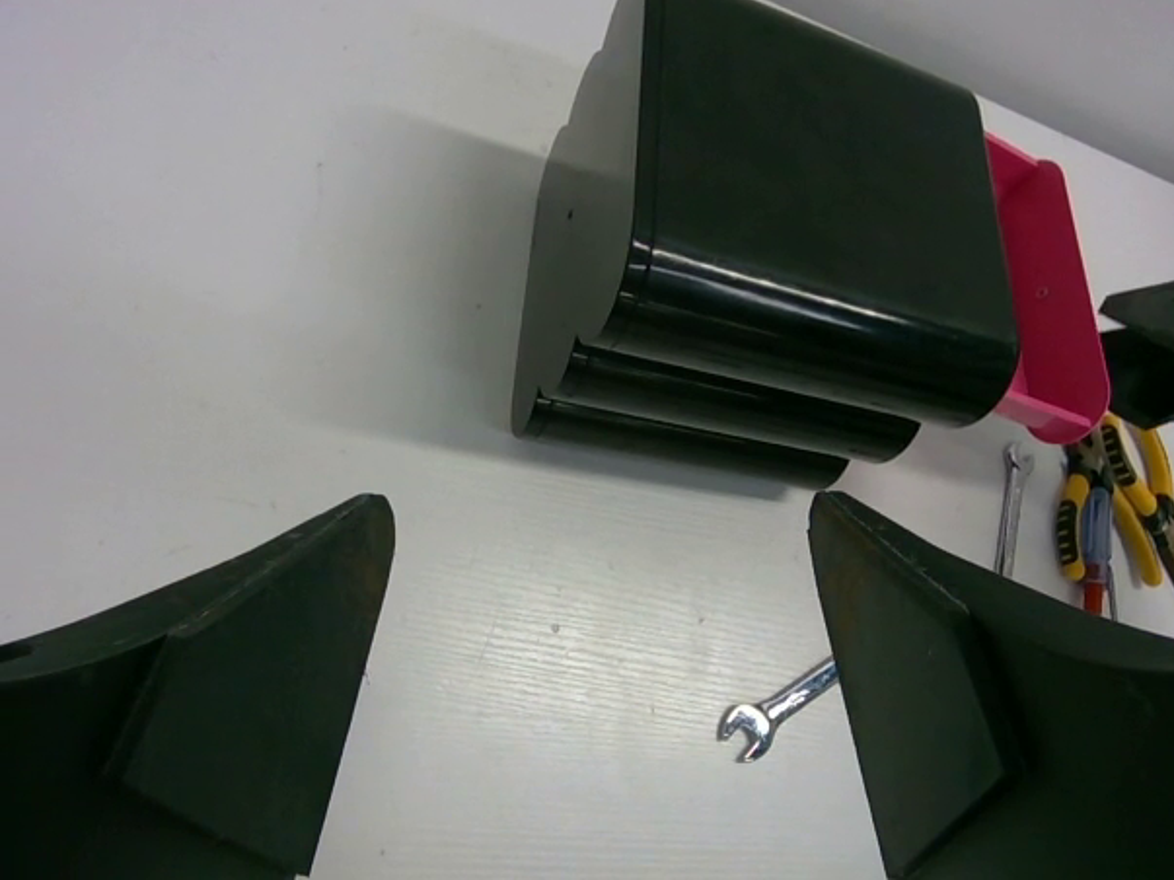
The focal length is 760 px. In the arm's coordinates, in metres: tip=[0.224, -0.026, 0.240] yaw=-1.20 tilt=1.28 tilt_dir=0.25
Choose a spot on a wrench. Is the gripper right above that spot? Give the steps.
Wrench: pixel (760, 719)
Where the gripper would land: (432, 632)
Offset right in the picture ≈ 0.178 m
Offset up in the picture ≈ -0.041 m
Picture right, in the arm's axes = (cos(yaw), sin(yaw)) = (cos(-1.20), sin(-1.20)) = (0.362, -0.932)
Picture up, in the arm's axes = (-sin(yaw), cos(yaw)) = (0.932, 0.362)
Move = offset right × picture right + offset up × picture up = 0.178 × (0.362, -0.932) + (-0.041) × (0.932, 0.362) = (0.026, -0.181) m
New position = tip + move = (0.224, -0.026) + (0.026, -0.181) = (0.250, -0.207) m
Length of the move = √(0.026² + (-0.181)²) = 0.183 m
Lined up (within 0.02 m)? 0.183 ≥ 0.02, so no
